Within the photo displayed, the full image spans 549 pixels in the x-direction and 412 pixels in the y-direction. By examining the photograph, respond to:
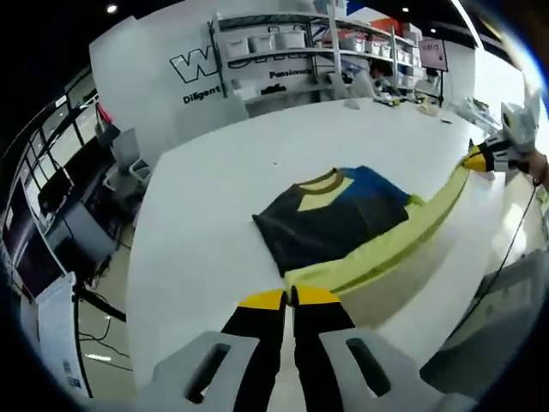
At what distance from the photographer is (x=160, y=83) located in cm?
160.8

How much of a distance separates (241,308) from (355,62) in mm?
3862

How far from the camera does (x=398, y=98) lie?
0.931m

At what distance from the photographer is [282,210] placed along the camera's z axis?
14.74 inches

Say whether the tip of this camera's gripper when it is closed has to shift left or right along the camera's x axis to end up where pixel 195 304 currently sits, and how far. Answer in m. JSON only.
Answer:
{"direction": "left", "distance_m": 0.143}

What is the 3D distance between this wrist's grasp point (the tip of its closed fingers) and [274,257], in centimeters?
18.0

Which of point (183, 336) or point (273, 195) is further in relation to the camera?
point (273, 195)

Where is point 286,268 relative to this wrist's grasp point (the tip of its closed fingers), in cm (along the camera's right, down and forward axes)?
(1.4, 5.0, 15.8)

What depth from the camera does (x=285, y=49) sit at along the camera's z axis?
60.36 inches

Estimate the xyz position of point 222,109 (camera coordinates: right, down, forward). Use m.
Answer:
(-0.364, -0.623, 1.019)

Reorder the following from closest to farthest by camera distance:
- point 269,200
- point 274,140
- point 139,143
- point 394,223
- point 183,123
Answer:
point 394,223 → point 269,200 → point 274,140 → point 183,123 → point 139,143

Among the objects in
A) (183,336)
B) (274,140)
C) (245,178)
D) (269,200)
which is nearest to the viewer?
(183,336)

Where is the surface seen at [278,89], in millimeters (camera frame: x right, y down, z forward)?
(-8, -1432, 1918)

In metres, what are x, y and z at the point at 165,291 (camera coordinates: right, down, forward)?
(-0.225, 0.168, 0.279)

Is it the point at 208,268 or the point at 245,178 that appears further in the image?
the point at 245,178

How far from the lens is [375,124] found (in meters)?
0.689

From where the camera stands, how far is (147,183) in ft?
4.992

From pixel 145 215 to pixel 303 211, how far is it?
48.8 cm

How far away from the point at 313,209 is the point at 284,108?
2618mm

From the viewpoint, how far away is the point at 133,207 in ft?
5.241

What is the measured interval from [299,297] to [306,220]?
259 mm

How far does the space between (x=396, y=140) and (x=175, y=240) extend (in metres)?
0.793

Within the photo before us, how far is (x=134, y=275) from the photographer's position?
1.010 feet

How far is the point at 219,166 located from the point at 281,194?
0.292 m

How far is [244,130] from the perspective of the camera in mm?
831

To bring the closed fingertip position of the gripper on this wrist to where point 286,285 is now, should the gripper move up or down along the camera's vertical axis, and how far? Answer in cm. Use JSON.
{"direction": "down", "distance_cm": 7.2}

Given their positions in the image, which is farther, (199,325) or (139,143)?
(139,143)
